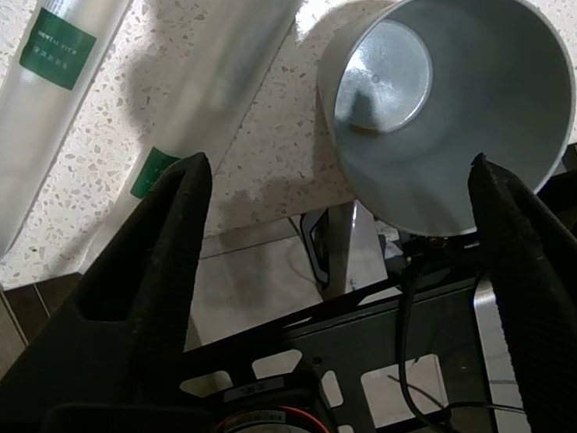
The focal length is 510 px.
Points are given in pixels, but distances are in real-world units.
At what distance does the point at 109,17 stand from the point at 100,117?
50mm

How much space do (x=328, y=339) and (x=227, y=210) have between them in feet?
0.40

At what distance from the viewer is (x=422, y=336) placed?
0.34 m

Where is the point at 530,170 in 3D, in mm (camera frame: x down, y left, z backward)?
(-16, -81, -166)

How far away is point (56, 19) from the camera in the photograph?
22.6 cm

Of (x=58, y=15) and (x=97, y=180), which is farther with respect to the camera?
(x=97, y=180)

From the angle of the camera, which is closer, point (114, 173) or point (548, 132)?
point (548, 132)

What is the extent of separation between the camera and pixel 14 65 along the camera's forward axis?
234 mm

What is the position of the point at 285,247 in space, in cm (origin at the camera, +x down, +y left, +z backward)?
(8.2, 1.0, -137.1)

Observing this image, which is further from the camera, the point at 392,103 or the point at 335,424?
the point at 335,424

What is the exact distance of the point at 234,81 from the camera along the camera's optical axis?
0.24 meters

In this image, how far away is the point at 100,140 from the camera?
0.848 feet

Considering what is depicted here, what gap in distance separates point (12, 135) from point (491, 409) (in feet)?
1.12

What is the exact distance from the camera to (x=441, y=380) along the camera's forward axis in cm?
35.2

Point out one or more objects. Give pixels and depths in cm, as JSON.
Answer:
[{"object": "grey cup", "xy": [448, 99], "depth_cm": 23.4}]

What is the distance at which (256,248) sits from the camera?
1368mm

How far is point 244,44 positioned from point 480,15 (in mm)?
108

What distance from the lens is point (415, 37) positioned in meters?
0.25
